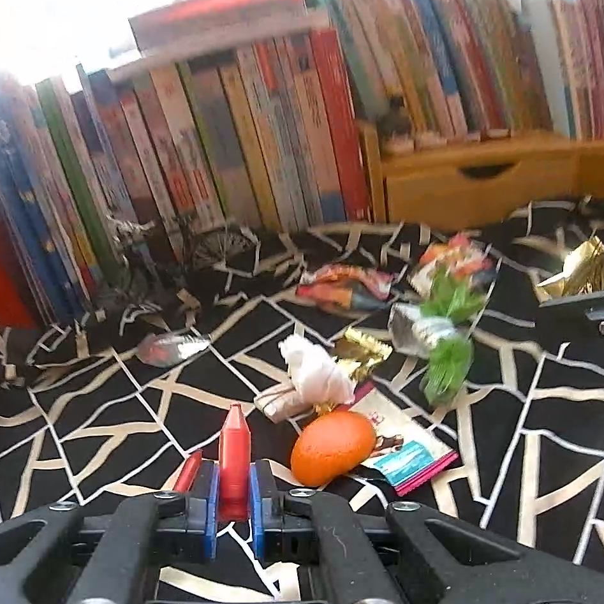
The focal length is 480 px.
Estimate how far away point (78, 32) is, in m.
0.346
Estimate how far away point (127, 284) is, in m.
0.453
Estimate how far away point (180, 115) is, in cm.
39.6
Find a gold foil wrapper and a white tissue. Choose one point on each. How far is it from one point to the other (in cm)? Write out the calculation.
Gold foil wrapper: pixel (589, 270), depth ≈ 17.3 cm
White tissue: pixel (320, 383), depth ≈ 29.8 cm
Offset across the image ≈ 12.2 cm
Depth offset = 29.8 - 17.3 = 12.5 cm
Straight-line distance = √(offset across the image² + depth offset²) = √(12.2² + 12.5²) = 17.5 cm
